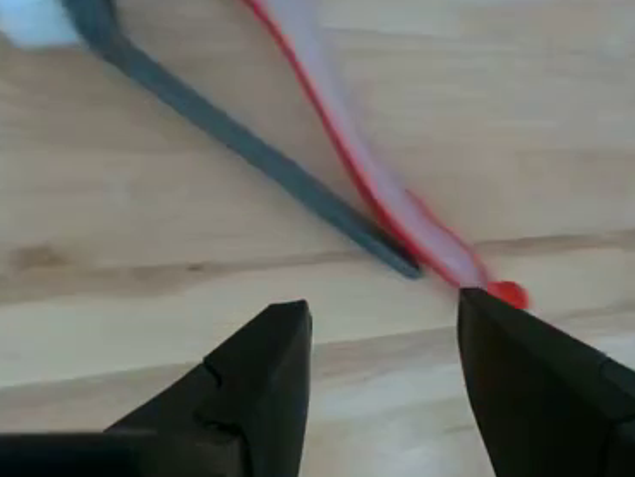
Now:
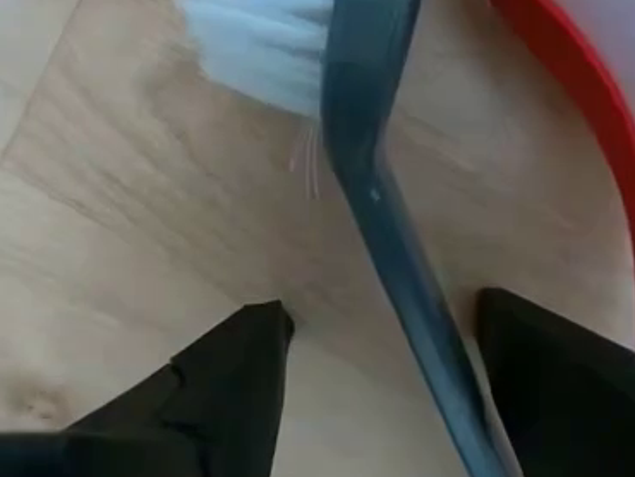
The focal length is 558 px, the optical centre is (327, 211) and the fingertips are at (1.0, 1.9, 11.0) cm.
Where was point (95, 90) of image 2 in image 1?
out of view
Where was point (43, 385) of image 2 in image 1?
[35, 246]
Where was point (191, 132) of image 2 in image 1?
[29, 79]
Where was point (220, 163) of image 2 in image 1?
[51, 87]
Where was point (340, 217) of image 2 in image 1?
[127, 84]
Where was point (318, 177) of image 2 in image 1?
[102, 70]
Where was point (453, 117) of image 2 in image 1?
[151, 1]
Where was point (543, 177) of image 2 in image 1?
[212, 9]
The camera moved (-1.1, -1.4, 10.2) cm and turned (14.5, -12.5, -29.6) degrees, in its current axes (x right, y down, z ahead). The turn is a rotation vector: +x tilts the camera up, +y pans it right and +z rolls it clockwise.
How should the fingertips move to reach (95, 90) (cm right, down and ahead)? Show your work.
Match in image 1: out of view, so can't triangulate
Depth ≈ 9.9 cm
Right of the camera = (x − centre x) × depth ÷ focal length = (95 − 327) × 9.9 ÷ 558 = -4.1 cm
Down from the camera = (y − centre y) × depth ÷ focal length = (90 − 211) × 9.9 ÷ 558 = -2.1 cm
From the fingertips = (right, down, depth) − fingertips = (-4.1, -2.1, 9.9) − (1.0, 1.9, 11.0) = (-5.1, -4.0, -1.1) cm
Would the fingertips close on that exact spot? no
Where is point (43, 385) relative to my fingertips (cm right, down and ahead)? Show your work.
Match in image 1: (35, 246)
Lens distortion: small
Corrected for the turn = (35, 246) rotated by (-14.5, 12.5, 29.6) degrees = (153, 266)
Parallax in y = 266 − 385 = -119 px
Pixels from centre = 266 − 211 = 55 px
Depth = (focal length × move down − pixels from centre × move ahead) ÷ parallax = (558 × (-1.4) − 55 × 10.2) ÷ (-119) = (-781.2 − 561) ÷ (-119) = -1342.2 ÷ (-119) = 11.3 cm
Right of the camera = (x − centre x) × depth ÷ focal length = (43 − 327) × 11.3 ÷ 558 = -5.8 cm
Down from the camera = (y − centre y) × depth ÷ focal length = (385 − 211) × 11.3 ÷ 558 = 3.5 cm
From the fingertips = (right, down, depth) − fingertips = (-5.8, 3.5, 11.3) − (1.0, 1.9, 11.0) = (-6.8, 1.6, 0.3) cm
Would the fingertips close on that exact spot? no
